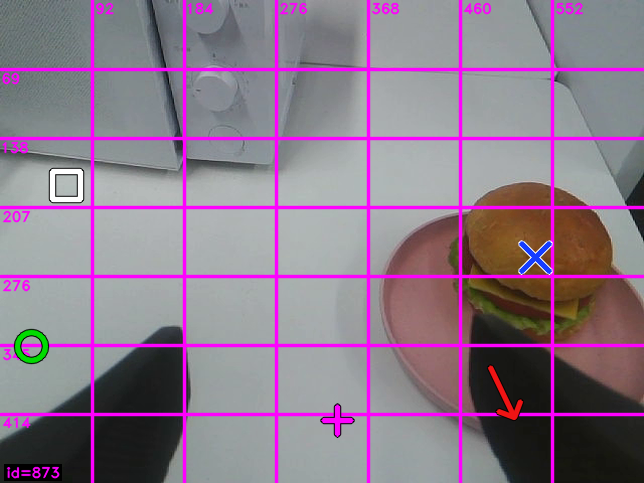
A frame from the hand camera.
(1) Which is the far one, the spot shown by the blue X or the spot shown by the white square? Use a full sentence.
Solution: Out of the spot shown by the blue X and the spot shown by the white square, the one further from the camera is the spot shown by the white square.
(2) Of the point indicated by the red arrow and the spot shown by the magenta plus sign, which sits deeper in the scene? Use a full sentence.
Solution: Seen from the camera, of the point indicated by the red arrow and the spot shown by the magenta plus sign the further one is the spot shown by the magenta plus sign.
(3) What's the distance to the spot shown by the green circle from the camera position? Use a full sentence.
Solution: The spot shown by the green circle has a depth from the camera of 15in.
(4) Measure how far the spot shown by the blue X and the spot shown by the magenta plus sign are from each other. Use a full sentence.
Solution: The direct distance between the spot shown by the blue X and the spot shown by the magenta plus sign works out to 7in.
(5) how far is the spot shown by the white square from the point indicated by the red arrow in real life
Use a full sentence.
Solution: From the point indicated by the red arrow to the spot shown by the white square it is 21in.
